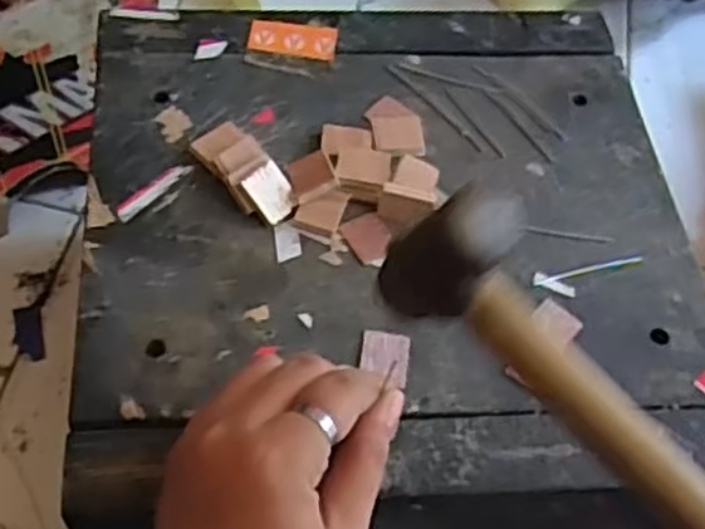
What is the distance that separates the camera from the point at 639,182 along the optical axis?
0.436 metres

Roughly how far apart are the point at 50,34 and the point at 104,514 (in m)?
0.322

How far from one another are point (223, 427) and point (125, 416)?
2.93 inches

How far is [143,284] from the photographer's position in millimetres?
367

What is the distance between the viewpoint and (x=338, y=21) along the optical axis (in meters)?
0.471

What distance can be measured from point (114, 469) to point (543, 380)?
0.575 ft

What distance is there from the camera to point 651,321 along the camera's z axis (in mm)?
390

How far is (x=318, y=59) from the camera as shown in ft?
1.494

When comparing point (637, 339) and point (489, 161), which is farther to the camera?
point (489, 161)

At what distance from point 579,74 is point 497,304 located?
0.924ft

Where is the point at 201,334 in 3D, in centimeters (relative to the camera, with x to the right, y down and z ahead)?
(-6.2, 2.9, 35.8)

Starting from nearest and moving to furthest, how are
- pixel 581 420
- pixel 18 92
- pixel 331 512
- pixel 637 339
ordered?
pixel 581 420
pixel 331 512
pixel 637 339
pixel 18 92

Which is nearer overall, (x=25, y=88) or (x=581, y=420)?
(x=581, y=420)

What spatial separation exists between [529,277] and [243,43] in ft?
0.630

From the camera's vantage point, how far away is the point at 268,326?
14.42 inches

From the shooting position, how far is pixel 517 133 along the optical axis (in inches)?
17.54

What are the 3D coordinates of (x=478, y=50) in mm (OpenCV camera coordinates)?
(67, -115, 474)

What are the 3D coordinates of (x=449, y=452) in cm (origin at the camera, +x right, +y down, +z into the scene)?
(3.8, 7.3, 34.3)

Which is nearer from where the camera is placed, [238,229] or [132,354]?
[132,354]

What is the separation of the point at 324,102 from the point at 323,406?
0.199 meters

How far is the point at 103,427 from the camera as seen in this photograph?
33.1 centimetres

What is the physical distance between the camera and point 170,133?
41.5 cm

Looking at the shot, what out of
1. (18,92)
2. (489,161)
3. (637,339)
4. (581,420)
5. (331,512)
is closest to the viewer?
(581,420)
